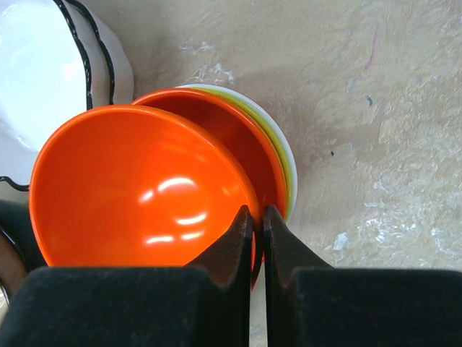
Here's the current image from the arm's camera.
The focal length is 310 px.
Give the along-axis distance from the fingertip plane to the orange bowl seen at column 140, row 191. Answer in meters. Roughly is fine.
0.02 meters
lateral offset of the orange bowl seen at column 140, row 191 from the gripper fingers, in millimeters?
65 millimeters left
